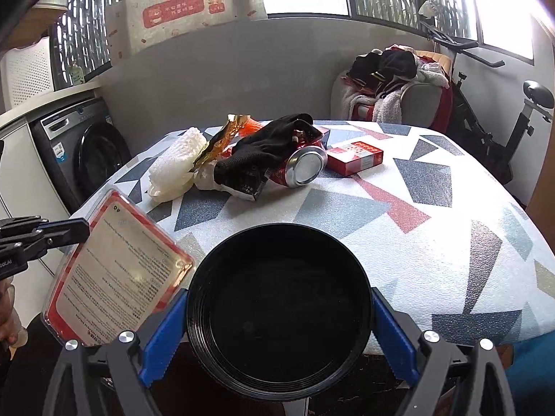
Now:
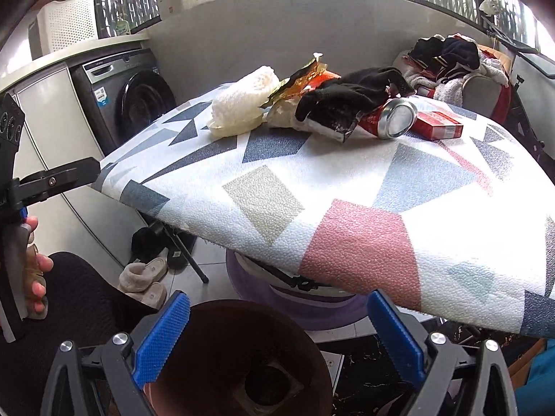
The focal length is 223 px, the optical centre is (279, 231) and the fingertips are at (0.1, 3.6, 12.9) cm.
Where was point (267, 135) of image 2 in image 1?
[196, 199]
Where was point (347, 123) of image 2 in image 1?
[256, 183]
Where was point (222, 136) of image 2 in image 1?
[160, 202]
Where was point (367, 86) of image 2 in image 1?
[274, 141]
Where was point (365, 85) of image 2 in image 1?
[273, 140]
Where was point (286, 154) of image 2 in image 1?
[208, 219]
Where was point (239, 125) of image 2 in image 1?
[172, 190]
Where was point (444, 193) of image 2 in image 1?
[349, 233]
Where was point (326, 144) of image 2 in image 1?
[243, 202]
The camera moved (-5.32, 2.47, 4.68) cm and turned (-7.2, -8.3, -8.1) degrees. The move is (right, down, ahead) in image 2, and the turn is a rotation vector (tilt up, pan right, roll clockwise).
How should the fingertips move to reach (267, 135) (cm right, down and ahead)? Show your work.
Same point in image 1: (196, 199)
Lens distortion: too large to triangulate
Depth ~ 28.2 cm
Right of the camera ~ -1.6 cm
Down from the camera ~ -13.0 cm
Offset = (right, down, depth) - fingertips = (-1.6, -13.0, 28.2) - (0.1, 3.6, 12.9) = (-1.7, -16.6, 15.3) cm
If I closed now, would that point be between the fingertips? no
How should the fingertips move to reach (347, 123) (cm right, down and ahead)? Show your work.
Same point in image 1: (256, 183)
Lens distortion: too large to triangulate
Depth ~ 21.5 cm
Right of the camera ~ 7.4 cm
Down from the camera ~ -11.8 cm
Offset = (right, down, depth) - fingertips = (7.4, -11.8, 21.5) - (0.1, 3.6, 12.9) = (7.3, -15.4, 8.6) cm
If I closed now, would that point be between the fingertips? no
